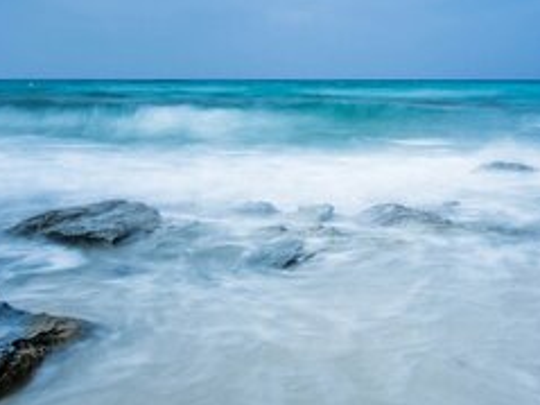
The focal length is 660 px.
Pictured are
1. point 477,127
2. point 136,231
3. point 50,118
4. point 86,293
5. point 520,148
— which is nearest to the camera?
point 86,293

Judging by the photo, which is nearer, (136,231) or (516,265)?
(516,265)

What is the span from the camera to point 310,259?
567 centimetres

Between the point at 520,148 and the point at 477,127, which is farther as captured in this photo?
the point at 477,127

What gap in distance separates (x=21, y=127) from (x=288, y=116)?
7670mm

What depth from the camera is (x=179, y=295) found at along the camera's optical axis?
4970 millimetres

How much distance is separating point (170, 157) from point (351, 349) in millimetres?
10042

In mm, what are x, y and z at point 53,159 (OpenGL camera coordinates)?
(-3956, 887, -13446)

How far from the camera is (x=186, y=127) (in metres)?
19.4

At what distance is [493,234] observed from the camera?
6.21 m

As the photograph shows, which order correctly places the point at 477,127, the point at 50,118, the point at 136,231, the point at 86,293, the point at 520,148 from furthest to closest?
the point at 50,118, the point at 477,127, the point at 520,148, the point at 136,231, the point at 86,293

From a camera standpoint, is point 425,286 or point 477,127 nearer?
point 425,286

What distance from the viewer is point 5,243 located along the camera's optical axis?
6820 millimetres

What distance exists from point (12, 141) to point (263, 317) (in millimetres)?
14342

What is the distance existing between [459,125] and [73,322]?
1649cm

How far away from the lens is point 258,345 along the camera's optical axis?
13.1 feet

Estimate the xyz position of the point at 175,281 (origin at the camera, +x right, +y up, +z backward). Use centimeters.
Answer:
(-66, -56, -529)

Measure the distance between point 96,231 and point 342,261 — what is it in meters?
2.30

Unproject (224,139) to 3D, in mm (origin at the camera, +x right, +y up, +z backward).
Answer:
(-1014, 1564, -16375)

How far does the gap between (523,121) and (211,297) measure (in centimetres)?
1736

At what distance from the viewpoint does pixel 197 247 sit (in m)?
6.19

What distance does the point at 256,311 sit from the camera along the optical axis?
4552 mm

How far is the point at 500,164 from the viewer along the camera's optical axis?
35.7 feet
